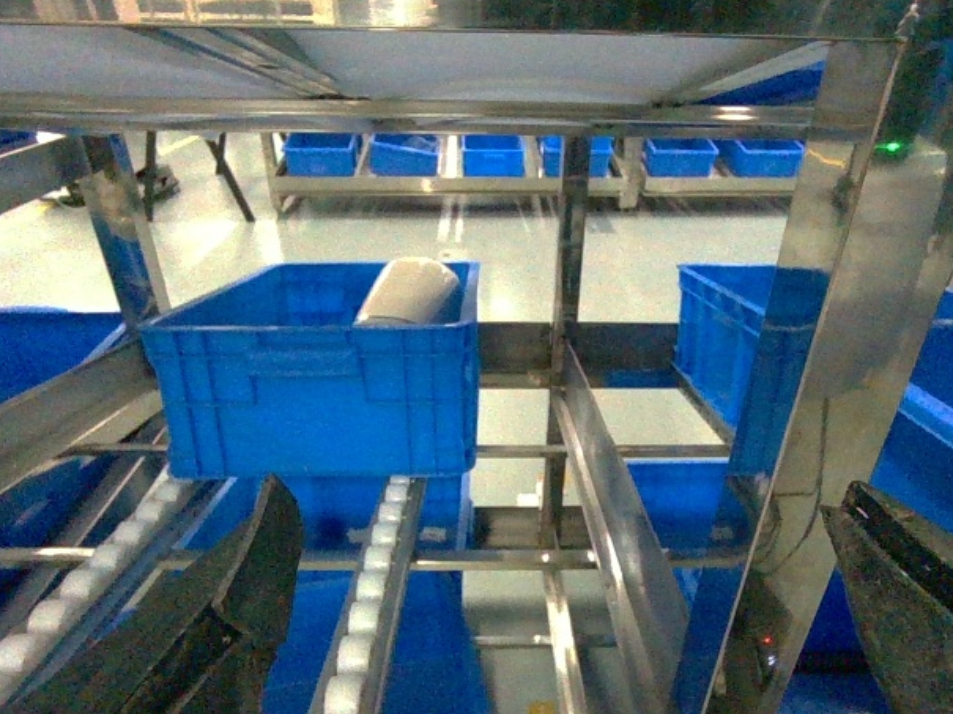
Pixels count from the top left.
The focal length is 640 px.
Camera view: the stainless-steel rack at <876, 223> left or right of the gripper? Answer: right
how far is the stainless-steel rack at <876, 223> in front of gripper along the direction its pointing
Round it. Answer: roughly 10 centimeters
